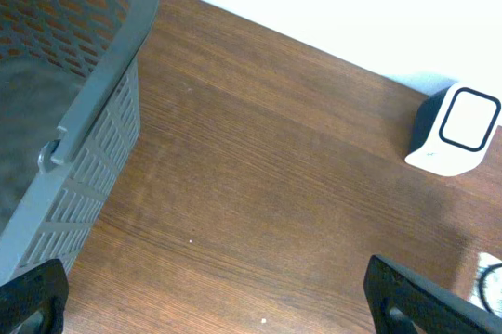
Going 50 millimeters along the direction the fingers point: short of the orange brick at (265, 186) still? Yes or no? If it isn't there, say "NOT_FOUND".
NOT_FOUND
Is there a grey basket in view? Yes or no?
yes
